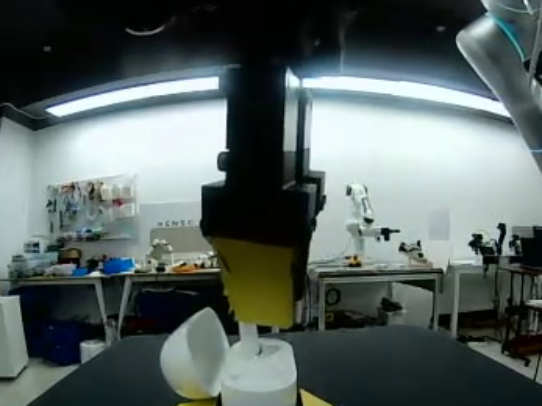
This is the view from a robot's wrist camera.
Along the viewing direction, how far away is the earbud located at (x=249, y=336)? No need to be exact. 4 in
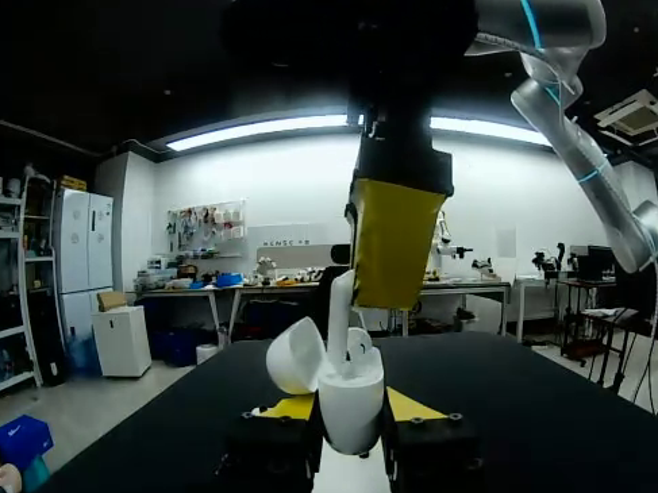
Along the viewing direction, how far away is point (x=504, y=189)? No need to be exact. 118 in
